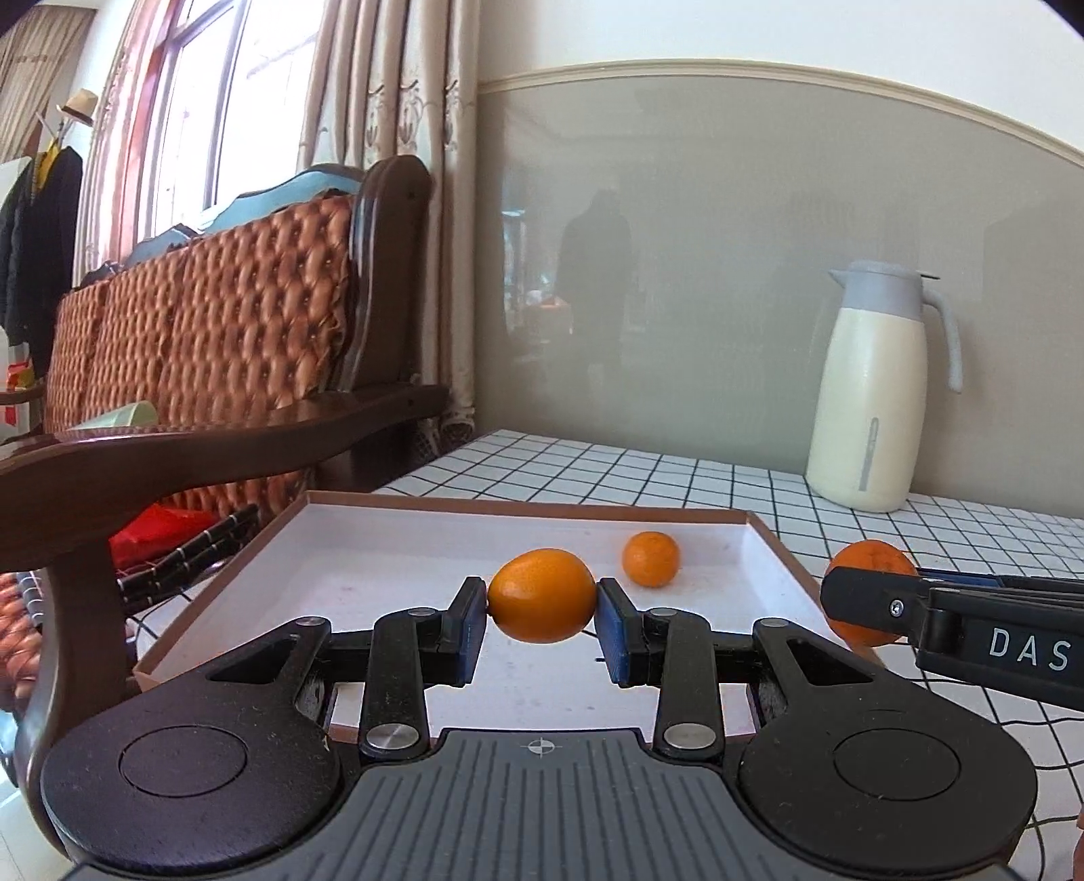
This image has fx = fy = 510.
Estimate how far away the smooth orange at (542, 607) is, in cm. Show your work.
True size ≈ 2.7 cm
Endpoints: (542, 549), (542, 642)
Size in pixels = 642 - 549 = 93 px
Depth = focal length * true size / size in pixels = 510 * 2.7 / 93 = 14.8 cm
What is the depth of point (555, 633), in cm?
13.5
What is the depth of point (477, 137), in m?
0.657
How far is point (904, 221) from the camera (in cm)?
47.3
